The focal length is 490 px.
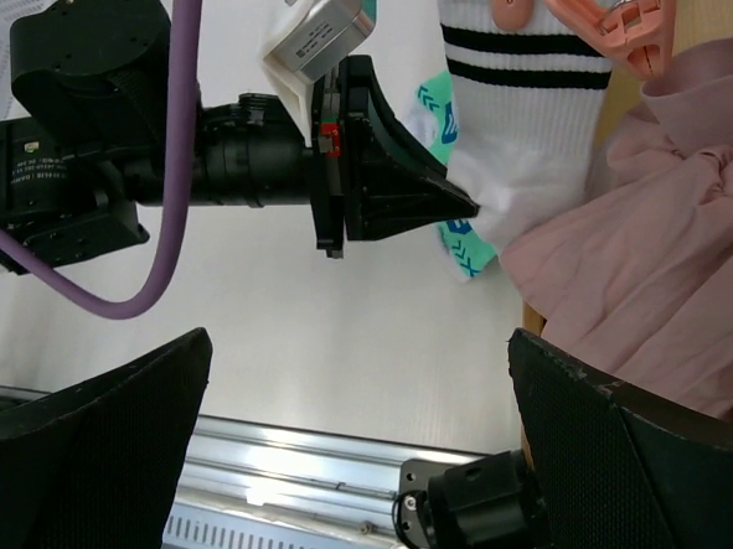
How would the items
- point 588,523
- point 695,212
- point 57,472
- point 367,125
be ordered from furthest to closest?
point 367,125 → point 695,212 → point 588,523 → point 57,472

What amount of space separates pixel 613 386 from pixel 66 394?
0.11m

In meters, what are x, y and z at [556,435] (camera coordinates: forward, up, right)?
(0.112, -0.037, 0.044)

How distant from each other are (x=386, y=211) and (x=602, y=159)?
0.12 meters

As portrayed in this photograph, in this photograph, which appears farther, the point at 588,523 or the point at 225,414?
the point at 225,414

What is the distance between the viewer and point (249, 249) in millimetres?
579

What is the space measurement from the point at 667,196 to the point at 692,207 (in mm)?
16

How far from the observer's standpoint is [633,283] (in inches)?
8.00

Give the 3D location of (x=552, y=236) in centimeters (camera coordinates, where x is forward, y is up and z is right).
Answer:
(28.0, 2.2, 10.8)

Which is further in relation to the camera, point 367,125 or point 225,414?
point 225,414

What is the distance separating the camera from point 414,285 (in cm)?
49.6

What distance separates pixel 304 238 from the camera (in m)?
0.56

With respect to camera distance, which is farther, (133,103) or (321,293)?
(321,293)

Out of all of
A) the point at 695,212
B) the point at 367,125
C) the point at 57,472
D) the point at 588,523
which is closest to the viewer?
the point at 57,472

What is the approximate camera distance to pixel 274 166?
0.26m

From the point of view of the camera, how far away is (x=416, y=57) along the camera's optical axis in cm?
57.7

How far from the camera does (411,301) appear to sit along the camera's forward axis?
49.3cm

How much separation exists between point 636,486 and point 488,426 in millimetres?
374

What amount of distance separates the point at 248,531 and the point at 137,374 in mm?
448

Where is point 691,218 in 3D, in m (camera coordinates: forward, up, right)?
(0.162, 0.019, 0.110)

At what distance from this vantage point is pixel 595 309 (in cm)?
23.8

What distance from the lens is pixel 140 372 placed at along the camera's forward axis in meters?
0.10

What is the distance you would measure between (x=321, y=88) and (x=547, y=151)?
120 millimetres
